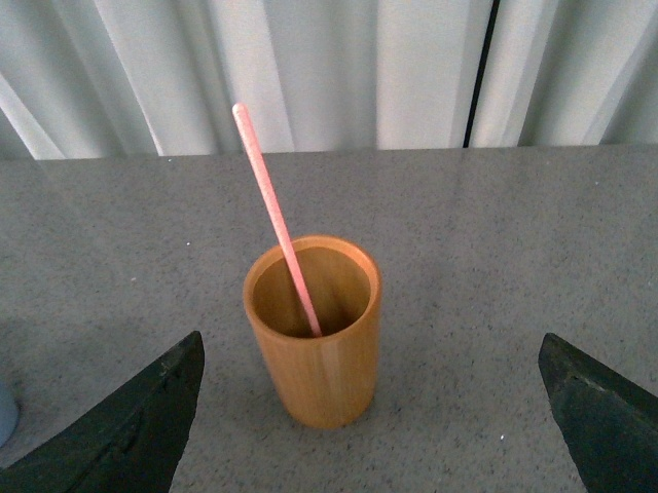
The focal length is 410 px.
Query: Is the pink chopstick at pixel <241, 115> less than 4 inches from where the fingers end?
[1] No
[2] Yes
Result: [1]
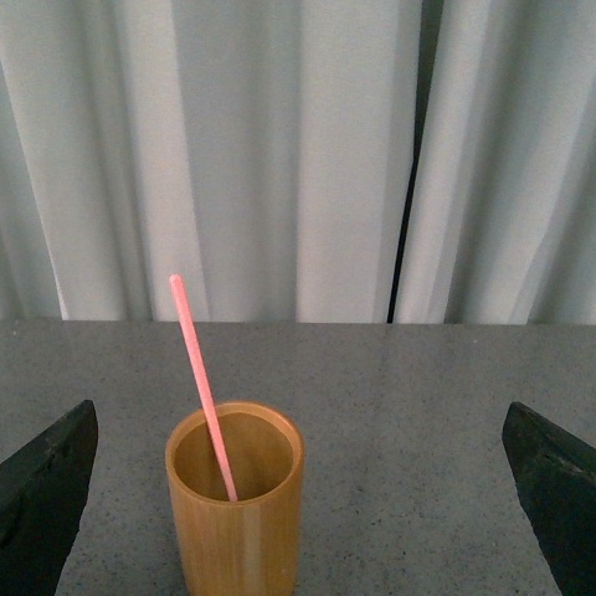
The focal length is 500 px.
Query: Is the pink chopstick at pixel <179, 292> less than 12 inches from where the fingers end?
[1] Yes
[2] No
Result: [1]
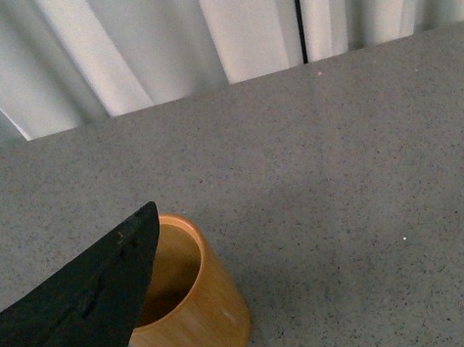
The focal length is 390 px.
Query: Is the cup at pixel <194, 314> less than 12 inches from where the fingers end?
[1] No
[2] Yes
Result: [2]
